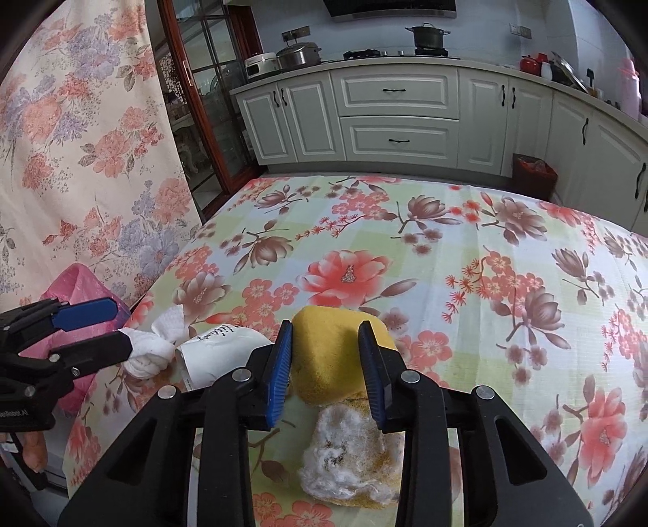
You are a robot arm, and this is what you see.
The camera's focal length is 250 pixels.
> How far is the surface at [450, 158] from the surface at [264, 246]? Use millimeters. No need to be exact. Just the number.
1445
> How far is the surface at [420, 183] from the surface at [188, 255]? Use millimeters. No need to be exact. Just the number.
337
> How far is the surface at [335, 198] from the surface at [291, 292]? Use millimeters. No need to be exact. Just the number.
158
